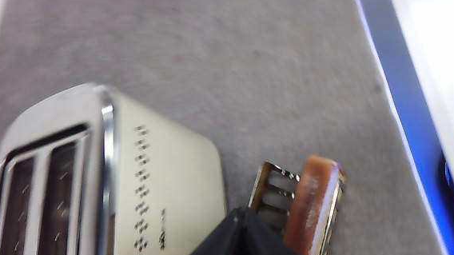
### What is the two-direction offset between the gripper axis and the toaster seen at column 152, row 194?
It's 7.5 centimeters to the left and 7.1 centimeters down in the gripper's frame.

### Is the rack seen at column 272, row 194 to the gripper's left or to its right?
The answer is right.

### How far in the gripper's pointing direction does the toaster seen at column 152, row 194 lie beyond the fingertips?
Roughly 16.1 centimeters.

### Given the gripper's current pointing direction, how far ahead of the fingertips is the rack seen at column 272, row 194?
Estimated 22.3 centimeters.

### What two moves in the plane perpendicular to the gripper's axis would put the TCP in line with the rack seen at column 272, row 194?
To line the gripper up with the rack seen at column 272, row 194 in its own frame, it should move 3.0 centimeters to the right and 10.4 centimeters down.

